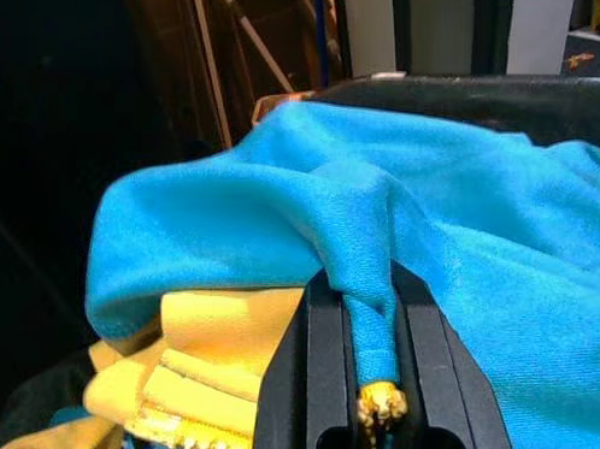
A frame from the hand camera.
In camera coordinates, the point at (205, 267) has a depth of 12.3 centimetres.
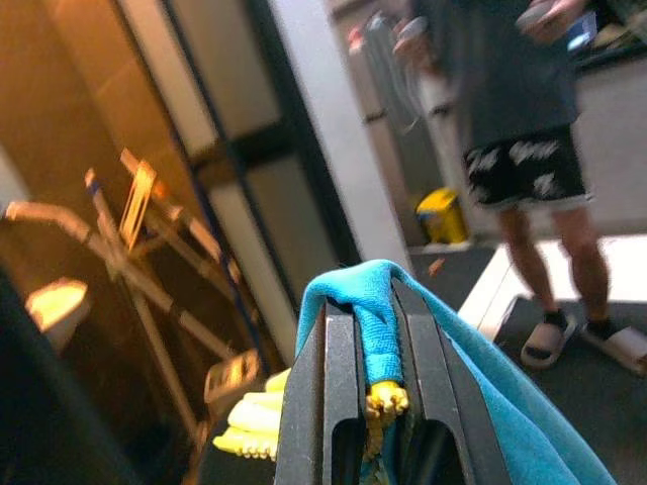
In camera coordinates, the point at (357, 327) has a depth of 8.5 centimetres.
